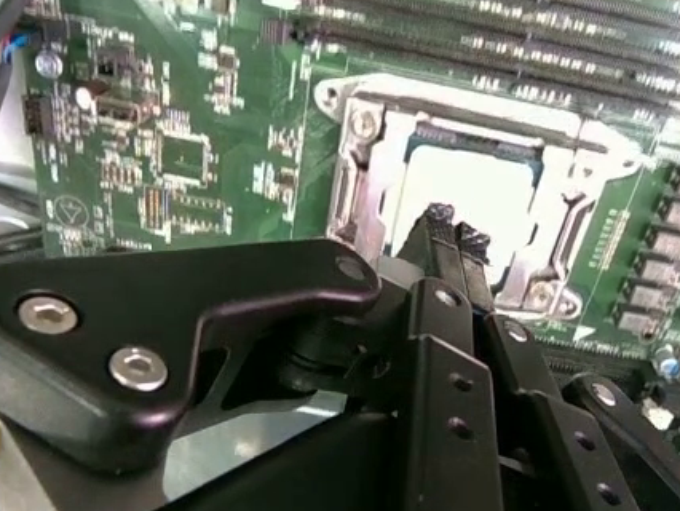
Question: I'm trying to figure out if the spot at (219,232) or the spot at (361,478) is closer to the camera. Which?
Answer: The spot at (361,478)

Question: The spot at (497,80) — depth?
Answer: 0.186 m

Question: what's the real distance the spot at (273,470) to the spot at (497,80)
Answer: 0.147 m

Question: Could you tell me how far apart the spot at (380,344) and the spot at (361,478) really are?
Answer: 0.037 m

